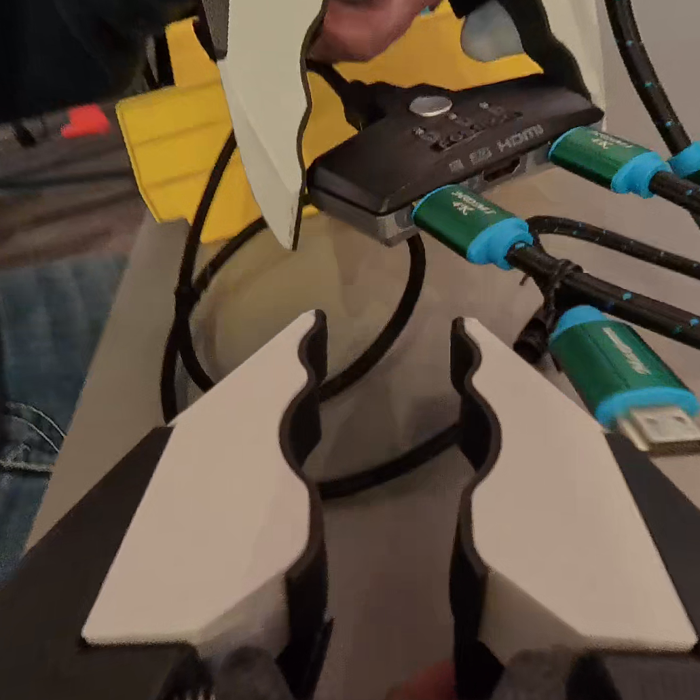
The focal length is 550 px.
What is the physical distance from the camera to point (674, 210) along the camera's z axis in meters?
0.294

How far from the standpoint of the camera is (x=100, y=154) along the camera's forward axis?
303.9cm

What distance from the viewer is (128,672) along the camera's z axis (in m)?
0.060

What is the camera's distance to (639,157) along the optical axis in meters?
0.150

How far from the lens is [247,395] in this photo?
10.3 cm

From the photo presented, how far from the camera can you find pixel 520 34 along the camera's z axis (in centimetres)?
19.4

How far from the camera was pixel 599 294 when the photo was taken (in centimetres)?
11.8

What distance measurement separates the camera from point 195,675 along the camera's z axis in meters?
0.063

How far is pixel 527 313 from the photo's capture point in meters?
0.264
